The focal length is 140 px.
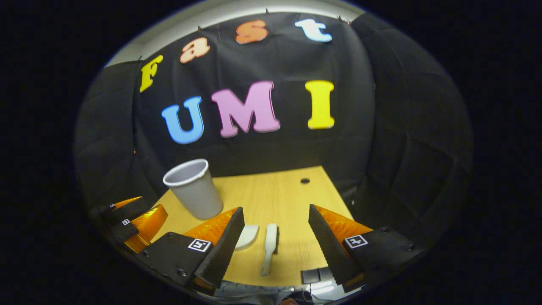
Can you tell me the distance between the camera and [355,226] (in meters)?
0.087

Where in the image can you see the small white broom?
[269,248]

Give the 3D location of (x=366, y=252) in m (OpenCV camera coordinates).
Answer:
(0.057, 0.057, 0.048)

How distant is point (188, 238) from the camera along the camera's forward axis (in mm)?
69

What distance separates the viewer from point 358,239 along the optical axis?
6.4cm

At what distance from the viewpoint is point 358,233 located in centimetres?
7.7

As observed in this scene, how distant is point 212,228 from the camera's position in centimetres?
10.1

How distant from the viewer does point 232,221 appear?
117mm

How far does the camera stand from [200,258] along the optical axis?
5.3cm

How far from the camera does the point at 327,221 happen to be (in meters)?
0.104

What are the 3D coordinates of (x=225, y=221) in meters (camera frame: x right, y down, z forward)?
(-0.039, 0.059, 0.116)
